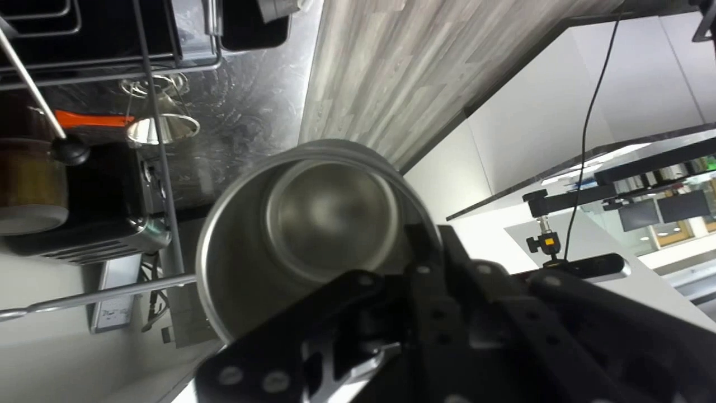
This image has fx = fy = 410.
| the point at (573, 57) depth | 283 cm |
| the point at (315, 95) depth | 308 cm |
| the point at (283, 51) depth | 66 cm |
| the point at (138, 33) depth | 35 cm |
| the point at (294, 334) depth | 10 cm |
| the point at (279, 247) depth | 21 cm |
